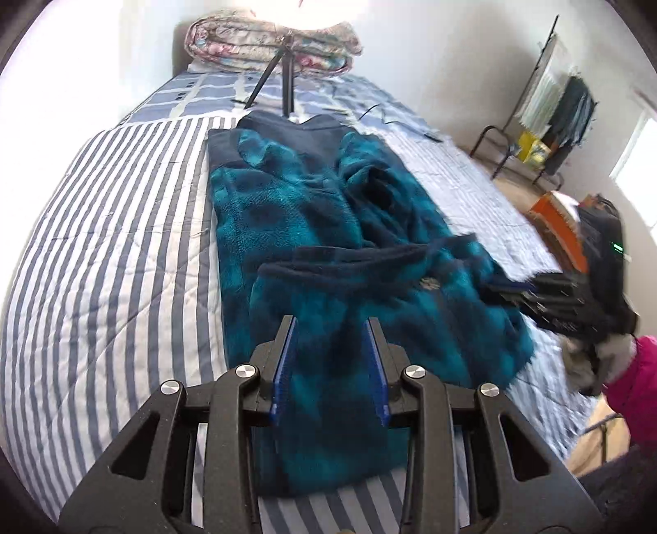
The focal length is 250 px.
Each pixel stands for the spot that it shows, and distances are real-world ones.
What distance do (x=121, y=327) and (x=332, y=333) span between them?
0.582ft

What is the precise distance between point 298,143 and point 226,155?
13.3cm

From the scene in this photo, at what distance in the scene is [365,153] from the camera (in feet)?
1.074

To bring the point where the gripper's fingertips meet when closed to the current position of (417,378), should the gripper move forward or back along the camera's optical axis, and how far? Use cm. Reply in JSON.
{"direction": "back", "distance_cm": 6.0}

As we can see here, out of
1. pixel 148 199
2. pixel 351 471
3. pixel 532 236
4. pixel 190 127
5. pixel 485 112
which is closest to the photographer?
pixel 351 471

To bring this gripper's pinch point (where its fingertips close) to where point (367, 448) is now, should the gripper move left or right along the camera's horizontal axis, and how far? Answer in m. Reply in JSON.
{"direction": "right", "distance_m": 0.026}

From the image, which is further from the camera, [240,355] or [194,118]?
[194,118]

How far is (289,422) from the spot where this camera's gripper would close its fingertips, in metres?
0.067

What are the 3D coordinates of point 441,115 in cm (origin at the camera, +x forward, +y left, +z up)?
(184.7, -102.4, 131.3)

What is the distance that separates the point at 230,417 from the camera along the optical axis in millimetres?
54

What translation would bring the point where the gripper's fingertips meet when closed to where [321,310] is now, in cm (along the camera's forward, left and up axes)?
(4.5, 0.4, 0.0)

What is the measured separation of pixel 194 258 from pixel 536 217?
231.9cm

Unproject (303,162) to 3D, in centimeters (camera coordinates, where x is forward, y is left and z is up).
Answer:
(29.3, 3.0, 12.0)

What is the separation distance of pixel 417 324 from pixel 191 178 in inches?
12.34

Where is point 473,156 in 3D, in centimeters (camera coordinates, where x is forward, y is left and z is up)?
(208.2, -145.7, 104.8)

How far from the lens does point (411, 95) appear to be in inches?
65.77

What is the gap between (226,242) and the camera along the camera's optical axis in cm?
21.0

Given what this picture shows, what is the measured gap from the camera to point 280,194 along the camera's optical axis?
0.237 m

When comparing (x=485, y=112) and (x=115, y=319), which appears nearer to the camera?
(x=115, y=319)

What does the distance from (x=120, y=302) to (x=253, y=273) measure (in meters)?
0.131

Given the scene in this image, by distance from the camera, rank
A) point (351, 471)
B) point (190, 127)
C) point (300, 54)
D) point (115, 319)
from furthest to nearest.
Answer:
point (300, 54) > point (190, 127) > point (115, 319) > point (351, 471)

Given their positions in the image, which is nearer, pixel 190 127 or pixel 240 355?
pixel 240 355

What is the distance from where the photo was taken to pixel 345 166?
0.307 meters

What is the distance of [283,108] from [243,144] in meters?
0.256

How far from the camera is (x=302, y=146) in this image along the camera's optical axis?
0.373 m

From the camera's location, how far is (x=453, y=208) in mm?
424

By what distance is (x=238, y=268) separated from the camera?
0.196m
